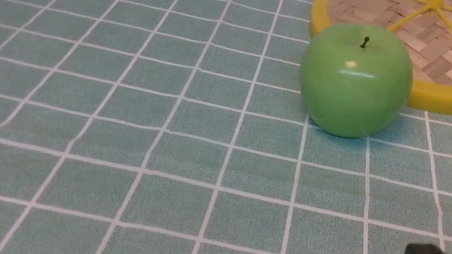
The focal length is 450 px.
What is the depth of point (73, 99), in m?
0.313
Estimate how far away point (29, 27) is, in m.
0.362
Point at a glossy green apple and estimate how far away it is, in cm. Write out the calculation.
Pixel: (357, 73)
Opposite edges: (299, 80), (412, 80)
Size in pixels = 412 − 299 = 113 px
Actual size ≈ 7.5 cm
Distance from the camera = focal length × actual size / size in pixels = 450 × 7.5 / 113 = 29.9 cm
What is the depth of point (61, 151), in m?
0.279
